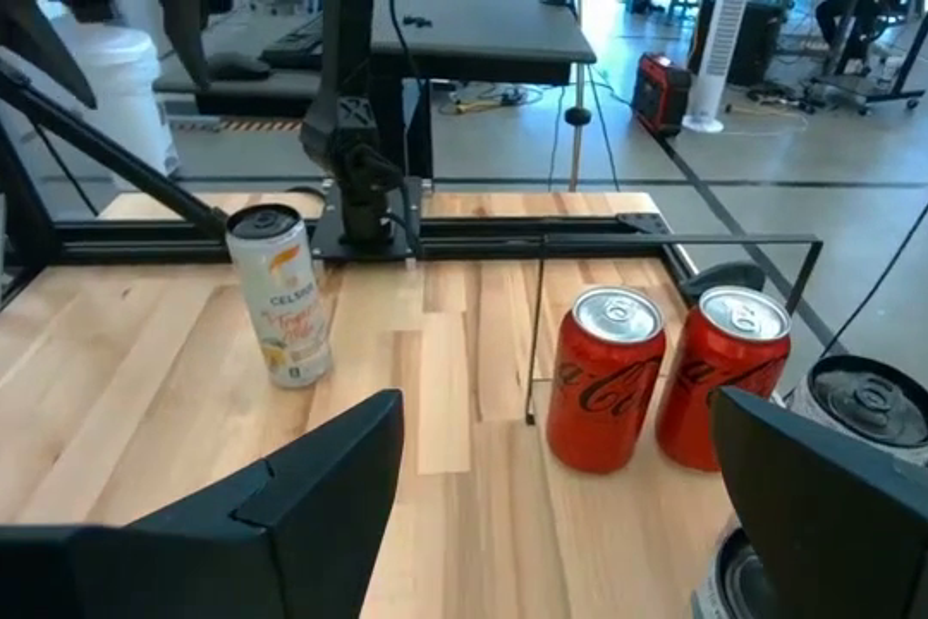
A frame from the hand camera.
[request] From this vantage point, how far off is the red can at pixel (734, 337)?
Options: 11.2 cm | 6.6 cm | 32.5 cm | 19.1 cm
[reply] 32.5 cm
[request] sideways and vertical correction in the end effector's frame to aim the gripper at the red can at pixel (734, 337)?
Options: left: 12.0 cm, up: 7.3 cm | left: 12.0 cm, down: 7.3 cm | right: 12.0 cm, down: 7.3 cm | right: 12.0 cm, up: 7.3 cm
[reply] right: 12.0 cm, down: 7.3 cm
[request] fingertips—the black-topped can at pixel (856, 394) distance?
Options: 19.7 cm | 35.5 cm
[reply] 19.7 cm
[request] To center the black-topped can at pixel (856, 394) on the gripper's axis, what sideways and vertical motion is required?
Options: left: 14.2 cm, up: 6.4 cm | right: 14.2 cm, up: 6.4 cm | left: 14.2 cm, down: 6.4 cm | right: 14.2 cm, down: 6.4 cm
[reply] right: 14.2 cm, down: 6.4 cm
